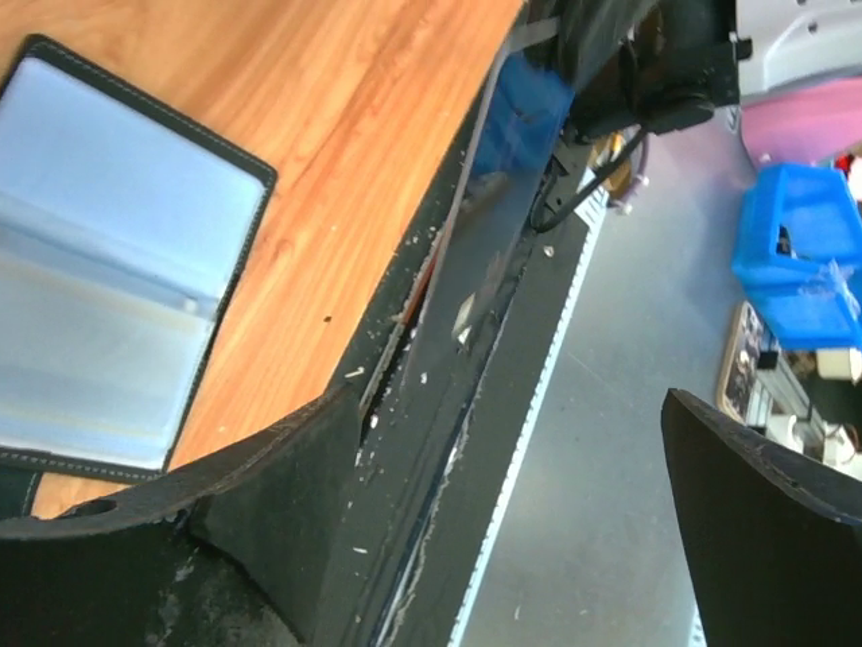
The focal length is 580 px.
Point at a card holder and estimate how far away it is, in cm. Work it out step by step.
Location: (103, 201)
Edge pixels: (1, 464), (142, 92)
Span in pixels = √((142 - 1)² + (464 - 92)²) = 398 px
Real span ≈ 15.7 cm
Distance = focal length × real span / span in pixels = 580 × 15.7 / 398 = 22.9 cm
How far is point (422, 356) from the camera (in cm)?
36.2
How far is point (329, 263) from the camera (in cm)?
31.6
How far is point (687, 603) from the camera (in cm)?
60.0
